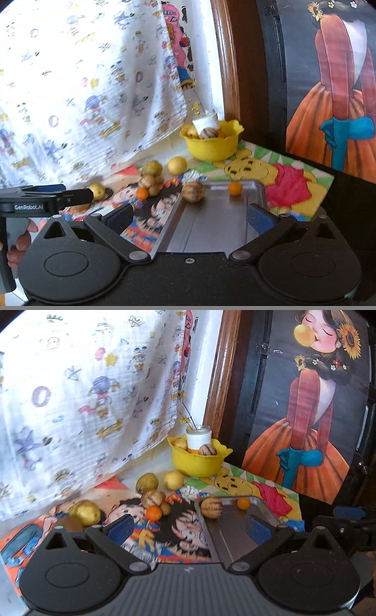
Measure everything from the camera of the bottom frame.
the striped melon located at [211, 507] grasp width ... 5.2 cm
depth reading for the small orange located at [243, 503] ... 43.3 cm
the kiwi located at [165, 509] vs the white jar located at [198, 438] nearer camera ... The kiwi
